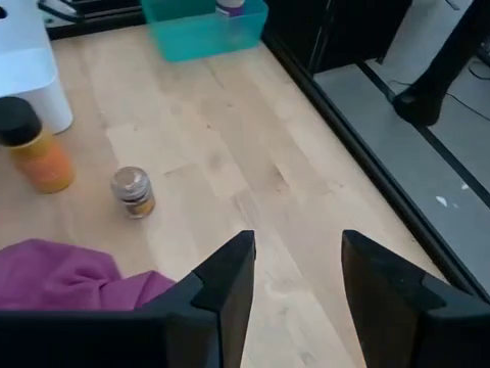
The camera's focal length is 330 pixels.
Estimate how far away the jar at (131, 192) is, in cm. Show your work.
True span ≈ 3.6 cm
Edge pixels: (117, 197), (150, 186)
Span in pixels = √((150 − 117)² + (197 − 186)²) = 35 px
Depth = focal length × true span ÷ span in pixels = 330 × 3.6 ÷ 35 = 33.9 cm
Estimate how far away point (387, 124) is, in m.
1.751
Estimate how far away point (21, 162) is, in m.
0.336
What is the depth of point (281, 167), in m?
0.456
